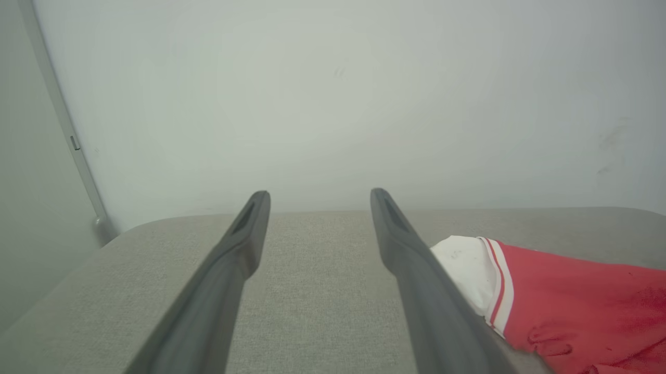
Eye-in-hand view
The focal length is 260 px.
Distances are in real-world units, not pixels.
straight-line distance point (152, 72) to point (277, 343) = 61.2 centimetres.
front-most of point (277, 343), point (158, 18) = Point (277, 343).
camera range to point (526, 218) = 44.9 centimetres.
distance point (158, 18) to point (532, 193) = 100.6 centimetres.
range to point (120, 314) = 26.9 centimetres.
point (532, 193) depth value = 68.9 centimetres.
point (67, 50) distance from lens = 52.6 centimetres.
point (152, 72) range from camera = 55.2 centimetres.
